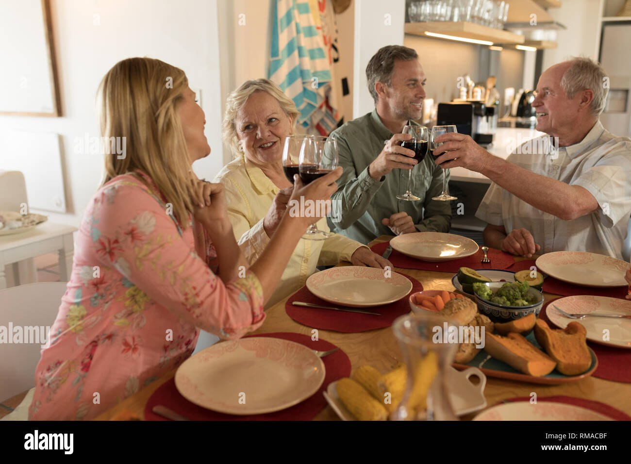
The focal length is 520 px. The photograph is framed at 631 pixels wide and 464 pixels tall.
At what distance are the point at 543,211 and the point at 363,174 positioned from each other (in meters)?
0.69

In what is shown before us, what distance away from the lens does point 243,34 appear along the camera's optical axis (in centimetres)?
316

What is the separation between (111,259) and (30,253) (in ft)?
5.98

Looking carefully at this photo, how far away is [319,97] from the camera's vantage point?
3.50m

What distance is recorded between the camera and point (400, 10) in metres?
3.02

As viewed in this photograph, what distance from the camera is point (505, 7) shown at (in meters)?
3.85

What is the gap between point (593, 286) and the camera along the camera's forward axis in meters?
1.43

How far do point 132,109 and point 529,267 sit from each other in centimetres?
124

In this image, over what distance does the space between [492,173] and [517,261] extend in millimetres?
337

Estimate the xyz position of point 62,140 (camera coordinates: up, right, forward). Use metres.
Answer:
(0.71, -1.97, 4.07)

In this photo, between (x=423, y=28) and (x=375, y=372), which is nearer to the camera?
(x=375, y=372)

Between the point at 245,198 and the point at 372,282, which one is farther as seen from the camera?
the point at 245,198

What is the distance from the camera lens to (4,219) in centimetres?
259

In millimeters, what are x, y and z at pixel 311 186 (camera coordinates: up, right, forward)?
(108, -10, 1226)

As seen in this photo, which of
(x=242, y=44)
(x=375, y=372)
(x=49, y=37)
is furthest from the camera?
(x=49, y=37)

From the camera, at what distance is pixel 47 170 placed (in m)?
4.21

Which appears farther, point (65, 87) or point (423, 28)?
point (65, 87)

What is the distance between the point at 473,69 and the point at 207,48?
8.84ft

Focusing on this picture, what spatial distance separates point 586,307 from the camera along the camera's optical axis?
1293mm

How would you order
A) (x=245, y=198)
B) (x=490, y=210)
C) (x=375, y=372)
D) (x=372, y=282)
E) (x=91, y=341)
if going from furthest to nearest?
(x=490, y=210) → (x=245, y=198) → (x=372, y=282) → (x=91, y=341) → (x=375, y=372)

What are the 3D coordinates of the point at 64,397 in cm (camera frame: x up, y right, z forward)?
(-35, -52, 109)

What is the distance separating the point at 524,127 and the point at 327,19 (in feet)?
7.85

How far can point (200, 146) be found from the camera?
1247mm
